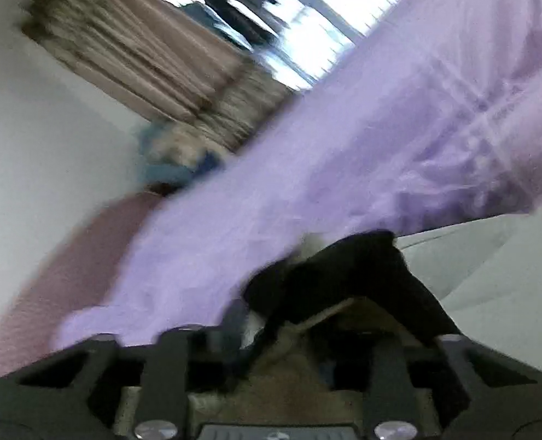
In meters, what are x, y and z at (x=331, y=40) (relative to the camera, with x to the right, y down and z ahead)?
(0.551, -1.663, 3.484)

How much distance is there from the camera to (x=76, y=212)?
2.296 m

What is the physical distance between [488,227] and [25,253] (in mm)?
2273

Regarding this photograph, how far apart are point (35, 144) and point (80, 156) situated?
13.05 inches

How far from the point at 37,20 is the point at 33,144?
38.22 inches

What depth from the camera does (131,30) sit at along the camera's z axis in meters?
2.245

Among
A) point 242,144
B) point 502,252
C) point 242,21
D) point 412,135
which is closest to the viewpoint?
point 502,252

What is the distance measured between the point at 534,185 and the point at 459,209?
0.242ft

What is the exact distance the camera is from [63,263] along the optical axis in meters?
1.767

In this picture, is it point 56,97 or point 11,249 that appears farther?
point 56,97

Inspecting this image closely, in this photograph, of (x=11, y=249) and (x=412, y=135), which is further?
(x=11, y=249)

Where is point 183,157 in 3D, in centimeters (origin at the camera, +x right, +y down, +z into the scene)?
(-56.1, -40.2, 255.2)

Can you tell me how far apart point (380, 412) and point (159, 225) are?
1.750m

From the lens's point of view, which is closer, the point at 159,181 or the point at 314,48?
the point at 159,181

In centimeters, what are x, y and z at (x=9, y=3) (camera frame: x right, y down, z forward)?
(-186.5, -153.5, 214.6)

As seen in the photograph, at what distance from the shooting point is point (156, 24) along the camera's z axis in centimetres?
220.5

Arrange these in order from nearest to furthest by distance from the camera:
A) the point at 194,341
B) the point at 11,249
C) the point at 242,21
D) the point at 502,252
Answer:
the point at 194,341
the point at 502,252
the point at 11,249
the point at 242,21

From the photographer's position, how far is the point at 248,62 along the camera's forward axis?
88.40 inches

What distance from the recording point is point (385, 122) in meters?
0.507

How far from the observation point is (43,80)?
256.7cm

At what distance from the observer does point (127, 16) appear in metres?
2.205

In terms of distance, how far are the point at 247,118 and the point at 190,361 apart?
231.8 centimetres

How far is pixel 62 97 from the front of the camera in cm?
263.0
